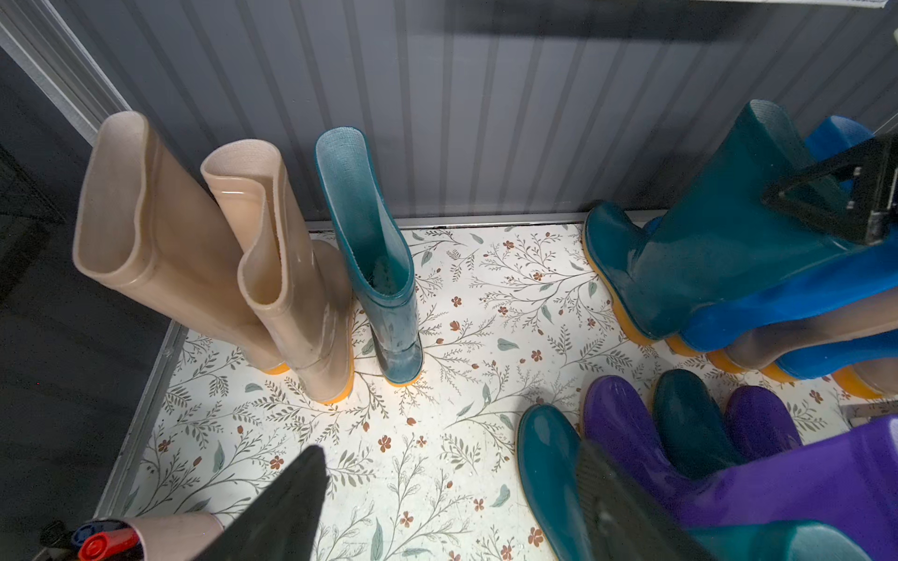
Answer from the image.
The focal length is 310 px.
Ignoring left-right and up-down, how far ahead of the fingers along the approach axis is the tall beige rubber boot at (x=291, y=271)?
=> 123 millimetres
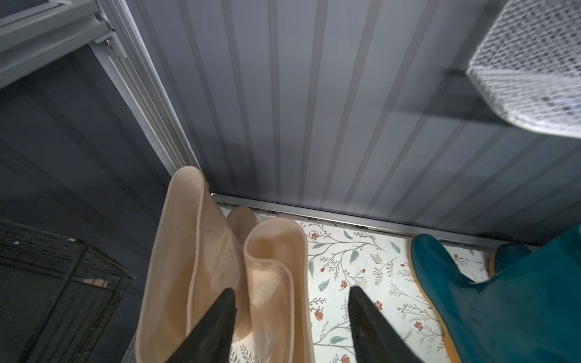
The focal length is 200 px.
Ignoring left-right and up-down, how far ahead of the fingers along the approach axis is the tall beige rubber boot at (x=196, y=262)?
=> 59 millimetres
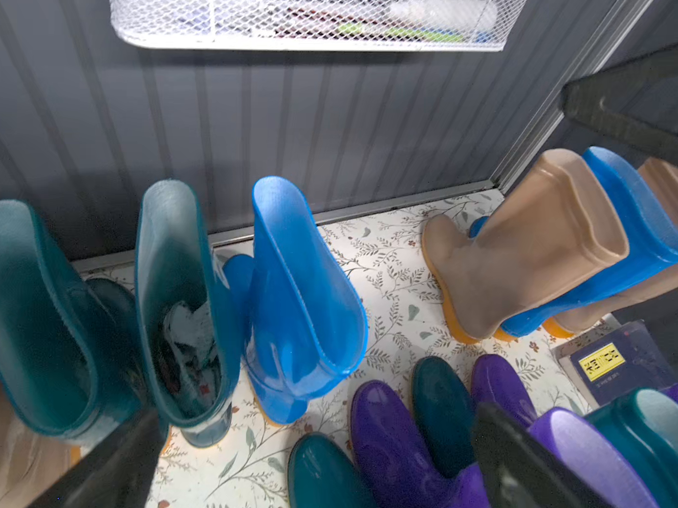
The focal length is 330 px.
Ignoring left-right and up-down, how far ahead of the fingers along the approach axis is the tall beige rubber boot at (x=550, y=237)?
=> 266 millimetres
